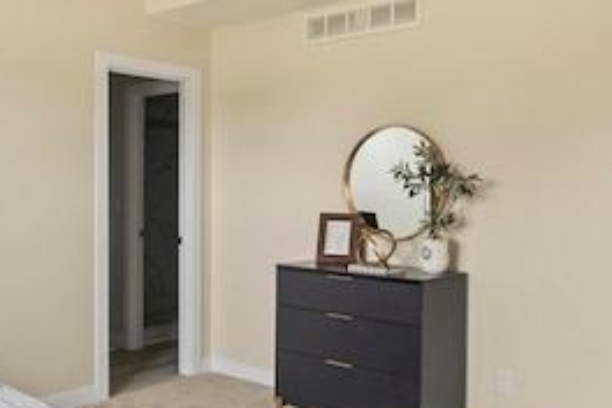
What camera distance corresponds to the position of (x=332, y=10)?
432 cm

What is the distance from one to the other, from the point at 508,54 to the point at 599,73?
1.42ft

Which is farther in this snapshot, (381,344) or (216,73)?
(216,73)

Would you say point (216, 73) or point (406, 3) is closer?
point (406, 3)

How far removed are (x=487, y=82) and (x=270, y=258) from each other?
69.4 inches

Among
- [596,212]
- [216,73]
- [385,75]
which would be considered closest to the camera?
[596,212]

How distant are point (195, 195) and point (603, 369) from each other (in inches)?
103

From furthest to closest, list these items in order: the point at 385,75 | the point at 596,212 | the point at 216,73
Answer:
the point at 216,73
the point at 385,75
the point at 596,212

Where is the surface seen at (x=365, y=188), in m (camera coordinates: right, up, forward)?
(0.32, 0.09, 4.22)

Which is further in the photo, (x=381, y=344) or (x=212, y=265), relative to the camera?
(x=212, y=265)

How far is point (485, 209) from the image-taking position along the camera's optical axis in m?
3.81

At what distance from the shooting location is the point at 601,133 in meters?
3.48

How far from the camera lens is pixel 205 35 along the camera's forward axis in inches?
192

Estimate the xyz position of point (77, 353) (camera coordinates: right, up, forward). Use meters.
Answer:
(-1.33, -0.86, 4.11)

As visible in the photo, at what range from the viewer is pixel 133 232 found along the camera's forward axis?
18.2 feet

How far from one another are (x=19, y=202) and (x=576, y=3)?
2.95m

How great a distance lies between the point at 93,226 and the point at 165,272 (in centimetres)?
208

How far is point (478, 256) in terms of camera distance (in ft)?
12.5

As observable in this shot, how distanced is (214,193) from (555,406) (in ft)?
8.14

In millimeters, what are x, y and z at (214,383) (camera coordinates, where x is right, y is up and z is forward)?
(-605, -1157, 4675)

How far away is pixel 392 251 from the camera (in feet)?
12.9

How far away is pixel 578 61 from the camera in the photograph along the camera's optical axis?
352 centimetres

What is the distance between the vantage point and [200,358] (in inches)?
193
